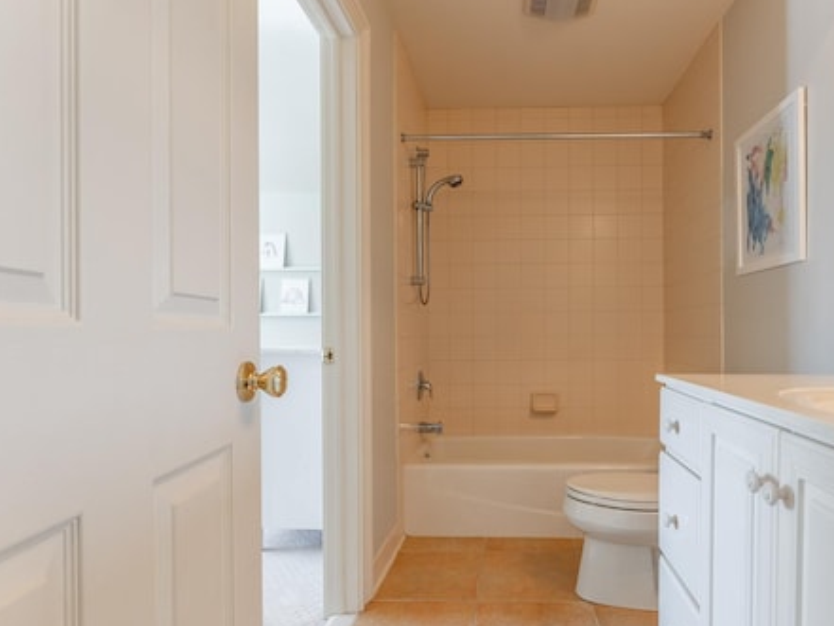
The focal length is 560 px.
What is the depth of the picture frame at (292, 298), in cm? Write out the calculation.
Opposite edges: (294, 278), (294, 315)
True size ~ 23.6 cm
Size in the image = 315 - 278 = 37 px
Depth = focal length * true size / size in the image = 560 * 23.6 / 37 = 357.2 cm
